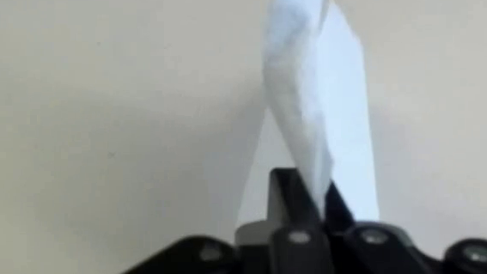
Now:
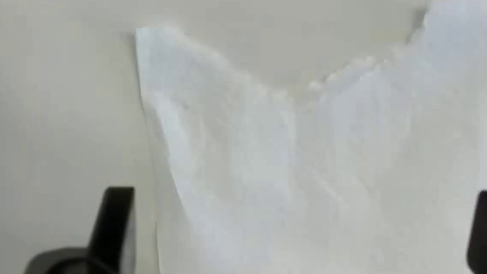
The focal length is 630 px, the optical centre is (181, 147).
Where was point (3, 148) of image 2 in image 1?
out of view
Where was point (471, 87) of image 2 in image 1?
out of view
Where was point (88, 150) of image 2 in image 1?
out of view
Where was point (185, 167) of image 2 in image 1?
out of view
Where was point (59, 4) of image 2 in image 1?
out of view
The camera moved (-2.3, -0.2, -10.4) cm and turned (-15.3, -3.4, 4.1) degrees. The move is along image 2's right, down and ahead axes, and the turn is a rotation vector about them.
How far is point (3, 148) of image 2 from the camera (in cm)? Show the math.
Same point in image 1: out of view, so can't triangulate
Depth: about 46.8 cm
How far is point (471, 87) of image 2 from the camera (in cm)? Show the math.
Same point in image 1: out of view, so can't triangulate
Depth: about 35.5 cm
